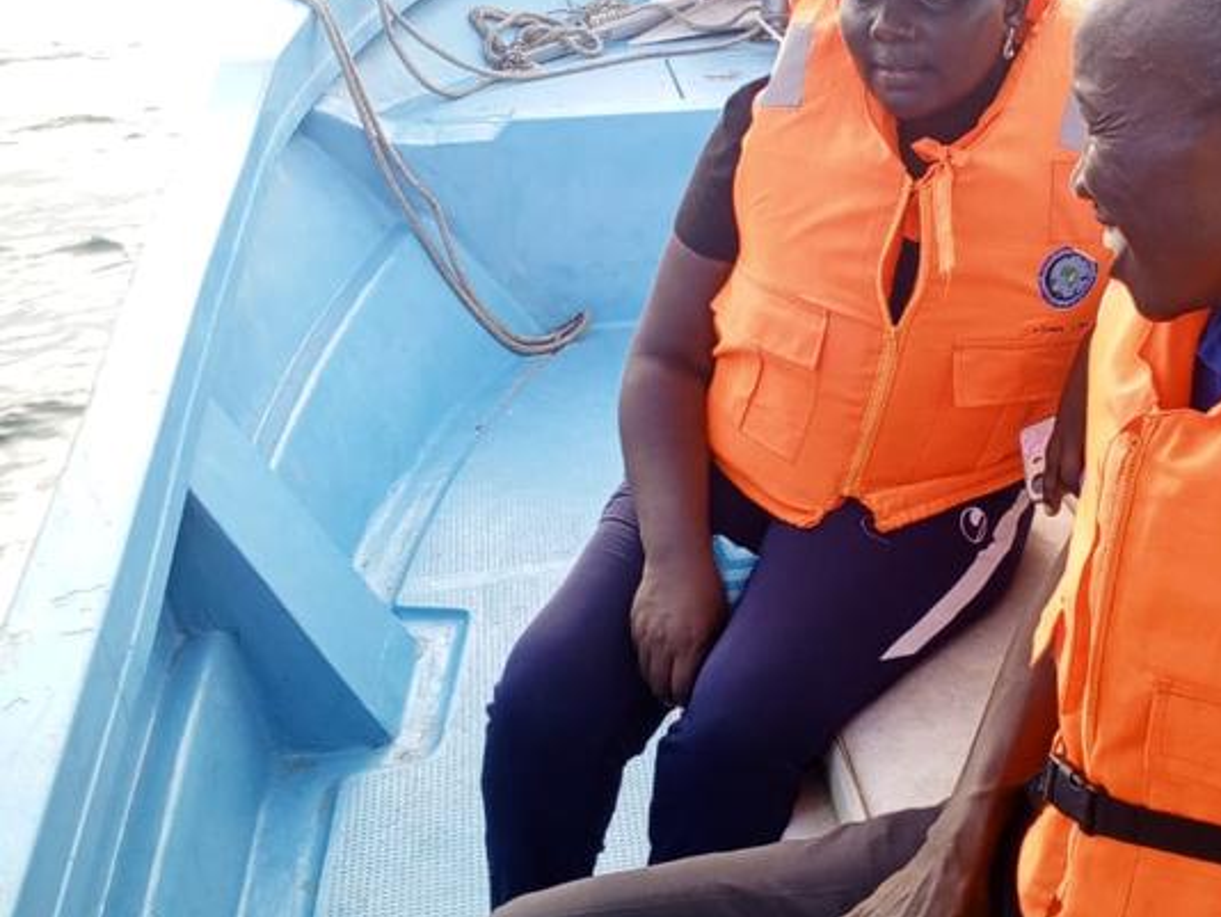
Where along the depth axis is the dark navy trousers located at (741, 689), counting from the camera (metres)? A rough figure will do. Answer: 1.54 m.
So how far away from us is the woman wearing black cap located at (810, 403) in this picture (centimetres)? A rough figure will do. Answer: 167 cm.
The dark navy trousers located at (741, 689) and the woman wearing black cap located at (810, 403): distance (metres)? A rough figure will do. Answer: 0.28 m.
